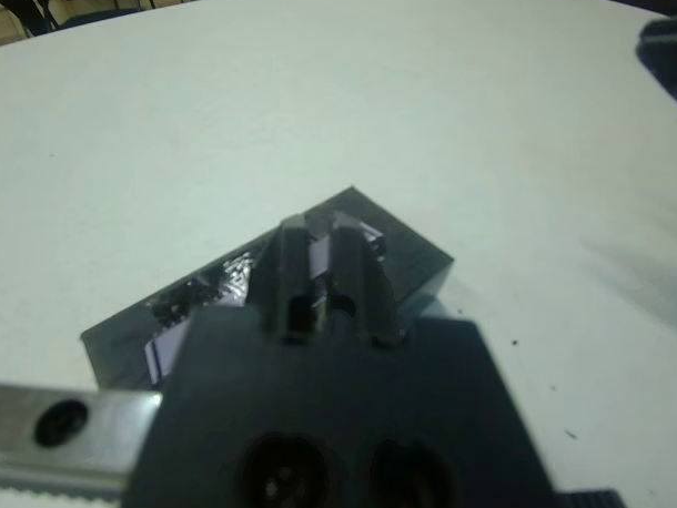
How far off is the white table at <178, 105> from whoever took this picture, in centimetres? 21.3 centimetres
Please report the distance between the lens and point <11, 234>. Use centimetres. 13.7 centimetres
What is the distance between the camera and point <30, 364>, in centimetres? 10.1 centimetres
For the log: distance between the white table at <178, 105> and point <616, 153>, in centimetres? 26.7 centimetres
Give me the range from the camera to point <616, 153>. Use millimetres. 189 millimetres
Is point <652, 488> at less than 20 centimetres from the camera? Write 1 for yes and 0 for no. 1
